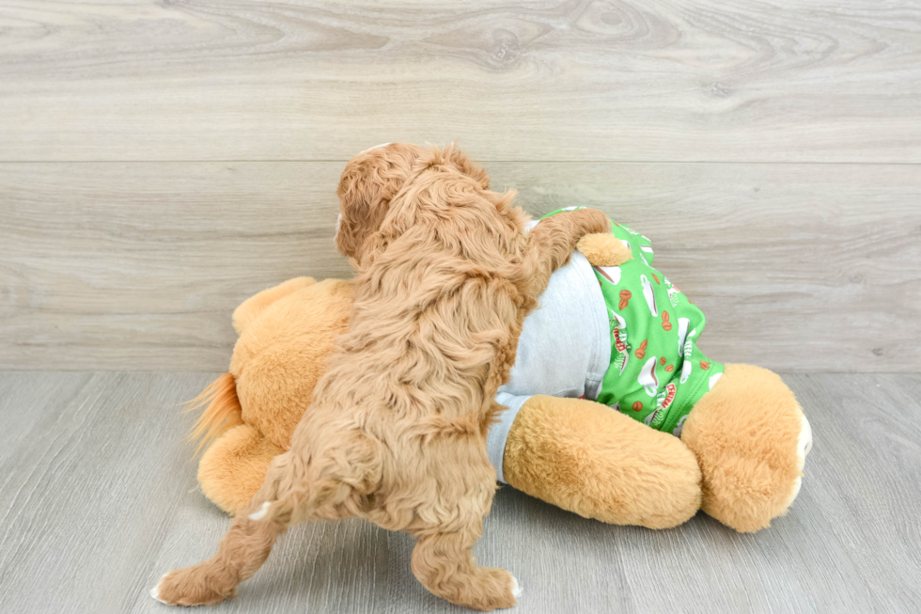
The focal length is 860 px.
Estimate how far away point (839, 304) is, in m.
0.847
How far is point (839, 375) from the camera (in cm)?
88.2
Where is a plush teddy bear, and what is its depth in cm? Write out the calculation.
Position in the image: (550, 417)
Endpoints: (211, 384), (808, 426)
Span in the image = √((808 − 211)² + (426 − 384)²) = 598 px
True span ≈ 46.0 cm
Distance = focal length × true span ÷ span in the image = 860 × 46.0 ÷ 598 = 66.2 cm
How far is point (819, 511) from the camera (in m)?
0.694
